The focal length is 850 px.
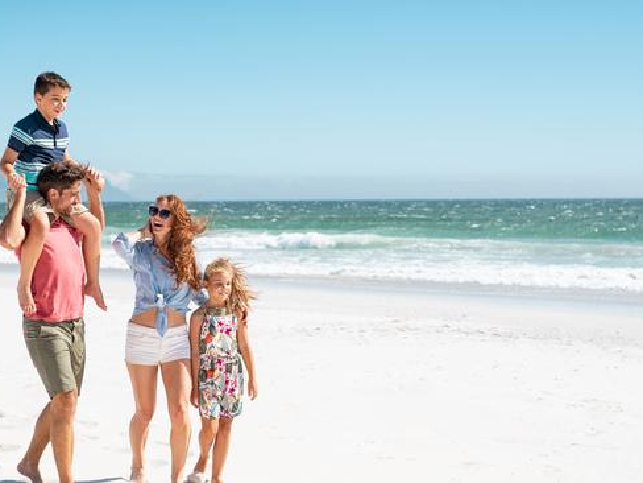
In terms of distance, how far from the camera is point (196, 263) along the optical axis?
4.10 metres

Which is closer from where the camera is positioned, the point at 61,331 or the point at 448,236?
the point at 61,331

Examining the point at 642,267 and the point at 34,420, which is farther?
the point at 642,267

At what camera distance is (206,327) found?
3.97 m

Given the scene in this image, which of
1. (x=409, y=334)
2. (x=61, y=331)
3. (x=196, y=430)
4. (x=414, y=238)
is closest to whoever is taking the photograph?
(x=61, y=331)

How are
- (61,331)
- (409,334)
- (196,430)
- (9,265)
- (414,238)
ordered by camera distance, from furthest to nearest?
(414,238)
(9,265)
(409,334)
(196,430)
(61,331)

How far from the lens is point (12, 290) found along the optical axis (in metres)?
13.4

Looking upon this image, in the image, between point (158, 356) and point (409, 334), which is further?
point (409, 334)

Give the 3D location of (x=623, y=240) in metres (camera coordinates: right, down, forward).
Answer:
(11.36, -0.02, 32.63)

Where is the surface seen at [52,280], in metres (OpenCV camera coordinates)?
(-1.16, 0.17, 3.62)

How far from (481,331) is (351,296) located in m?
4.04

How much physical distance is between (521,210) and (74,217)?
67842 millimetres

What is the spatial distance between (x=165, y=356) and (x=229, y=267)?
1.68 ft

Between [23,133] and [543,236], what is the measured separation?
32881mm

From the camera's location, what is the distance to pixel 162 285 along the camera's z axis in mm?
3945

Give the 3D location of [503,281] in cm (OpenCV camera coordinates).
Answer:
(356, 78, 1682)

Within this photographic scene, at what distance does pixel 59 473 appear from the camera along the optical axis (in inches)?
147

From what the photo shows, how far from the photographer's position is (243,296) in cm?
406

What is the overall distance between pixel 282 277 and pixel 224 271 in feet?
43.1

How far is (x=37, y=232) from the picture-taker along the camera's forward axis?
3566 mm

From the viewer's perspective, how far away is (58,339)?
3.61 m

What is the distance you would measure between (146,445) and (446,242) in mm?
27001

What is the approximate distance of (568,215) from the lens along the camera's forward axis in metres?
54.9
